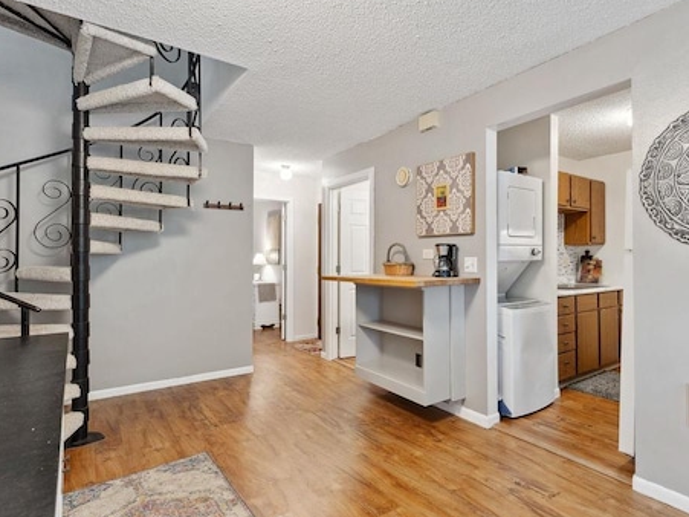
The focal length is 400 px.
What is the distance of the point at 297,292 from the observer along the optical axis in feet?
19.1

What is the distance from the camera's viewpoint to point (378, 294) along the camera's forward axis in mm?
3660

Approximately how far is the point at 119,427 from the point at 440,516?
2293 millimetres

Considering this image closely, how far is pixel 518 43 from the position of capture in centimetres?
219

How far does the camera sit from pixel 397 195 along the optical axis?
361 centimetres

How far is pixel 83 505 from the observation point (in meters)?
1.99

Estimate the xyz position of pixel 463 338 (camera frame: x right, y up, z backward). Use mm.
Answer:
(895, -598, -2944)

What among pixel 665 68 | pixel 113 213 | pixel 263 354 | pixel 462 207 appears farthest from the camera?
pixel 263 354

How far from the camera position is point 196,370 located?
392 cm

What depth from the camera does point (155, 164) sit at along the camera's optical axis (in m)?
3.02

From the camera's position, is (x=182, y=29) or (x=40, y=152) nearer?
(x=182, y=29)

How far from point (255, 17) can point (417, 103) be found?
1.43 meters

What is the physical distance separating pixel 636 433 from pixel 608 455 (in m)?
0.49

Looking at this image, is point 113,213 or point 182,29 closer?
point 182,29

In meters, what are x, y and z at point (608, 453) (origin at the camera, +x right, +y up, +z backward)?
(1.60, -1.17, -2.30)

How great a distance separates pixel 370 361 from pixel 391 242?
3.53ft

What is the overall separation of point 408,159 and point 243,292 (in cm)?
208

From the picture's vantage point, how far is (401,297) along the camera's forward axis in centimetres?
347

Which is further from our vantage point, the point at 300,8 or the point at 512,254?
the point at 512,254

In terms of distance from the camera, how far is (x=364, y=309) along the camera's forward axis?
3.56m

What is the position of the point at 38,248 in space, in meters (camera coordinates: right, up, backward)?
(-2.34, 0.07, -3.31)

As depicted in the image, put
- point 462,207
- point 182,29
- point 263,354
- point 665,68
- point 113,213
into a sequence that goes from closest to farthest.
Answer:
point 665,68 → point 182,29 → point 462,207 → point 113,213 → point 263,354

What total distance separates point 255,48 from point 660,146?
215cm
